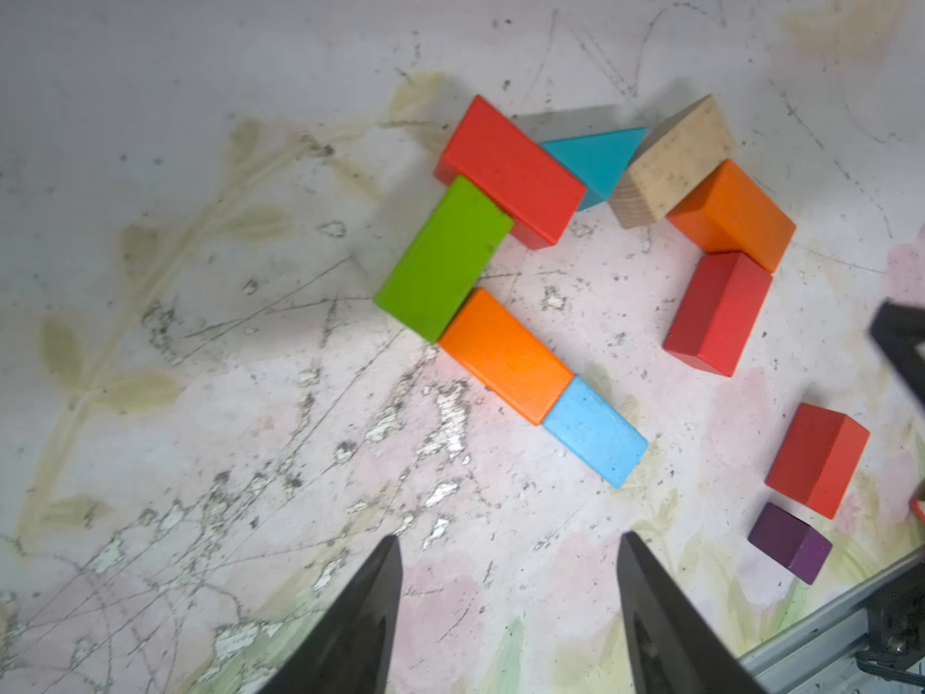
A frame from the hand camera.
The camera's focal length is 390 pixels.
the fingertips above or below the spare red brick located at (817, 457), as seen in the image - Below.
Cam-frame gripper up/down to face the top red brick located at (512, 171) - Up.
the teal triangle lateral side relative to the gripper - Right.
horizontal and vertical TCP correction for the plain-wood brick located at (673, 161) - Right by 7.8 cm, up by 7.3 cm.
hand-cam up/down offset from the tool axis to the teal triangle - Up by 7.6 cm.
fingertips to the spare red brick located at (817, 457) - 25.0 cm.
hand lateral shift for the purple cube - Right by 17.9 cm.
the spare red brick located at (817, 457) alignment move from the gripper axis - Right by 19.6 cm, down by 9.0 cm.
